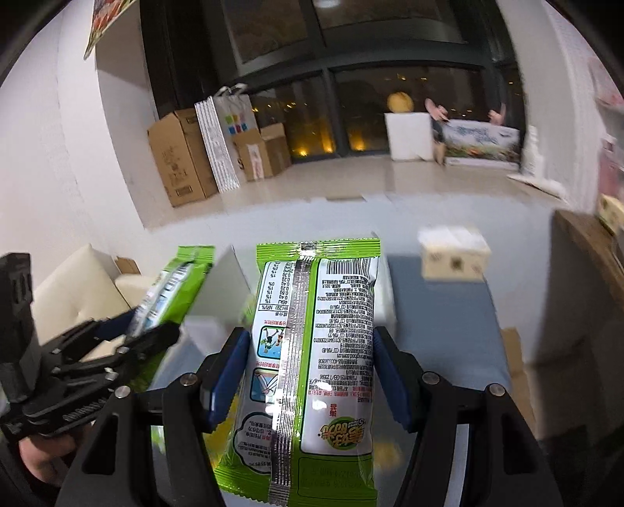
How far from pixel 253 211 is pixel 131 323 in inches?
19.69

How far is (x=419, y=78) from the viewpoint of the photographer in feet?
2.19

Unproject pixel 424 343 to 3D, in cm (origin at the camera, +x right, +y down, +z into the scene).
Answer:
(17.7, 11.2, 31.8)

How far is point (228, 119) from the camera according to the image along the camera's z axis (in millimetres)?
787

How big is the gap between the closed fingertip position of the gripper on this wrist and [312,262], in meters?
0.04

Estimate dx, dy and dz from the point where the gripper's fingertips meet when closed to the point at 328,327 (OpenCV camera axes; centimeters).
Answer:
(0.9, -0.8, -1.4)

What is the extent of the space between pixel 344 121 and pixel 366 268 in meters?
1.00

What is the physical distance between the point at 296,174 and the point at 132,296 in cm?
102.0

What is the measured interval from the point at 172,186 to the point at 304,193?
0.64 metres

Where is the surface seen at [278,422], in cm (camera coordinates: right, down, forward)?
(-1.3, 6.7, 8.9)

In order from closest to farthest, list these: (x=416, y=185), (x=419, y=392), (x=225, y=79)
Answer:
(x=419, y=392), (x=416, y=185), (x=225, y=79)

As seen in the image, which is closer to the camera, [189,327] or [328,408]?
[328,408]

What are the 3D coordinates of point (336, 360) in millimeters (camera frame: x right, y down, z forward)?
(13, 42, 105)

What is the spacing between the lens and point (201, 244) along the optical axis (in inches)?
29.81

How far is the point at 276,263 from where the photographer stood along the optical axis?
0.470ft

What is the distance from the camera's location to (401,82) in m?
0.71

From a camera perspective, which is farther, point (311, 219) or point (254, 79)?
point (254, 79)

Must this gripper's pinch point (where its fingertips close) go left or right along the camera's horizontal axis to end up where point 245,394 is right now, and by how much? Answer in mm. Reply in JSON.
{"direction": "left", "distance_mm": 30}

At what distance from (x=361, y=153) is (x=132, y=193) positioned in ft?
3.24

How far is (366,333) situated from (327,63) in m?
1.07

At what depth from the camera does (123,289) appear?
3.334 ft

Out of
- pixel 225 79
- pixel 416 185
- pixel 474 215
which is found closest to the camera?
pixel 474 215

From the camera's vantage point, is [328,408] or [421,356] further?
[421,356]

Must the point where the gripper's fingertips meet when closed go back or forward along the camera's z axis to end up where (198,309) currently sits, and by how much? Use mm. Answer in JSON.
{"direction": "forward", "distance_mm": 218}

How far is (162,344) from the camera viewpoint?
0.14 m

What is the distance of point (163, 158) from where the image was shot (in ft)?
2.61

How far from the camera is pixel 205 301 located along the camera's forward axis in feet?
1.21
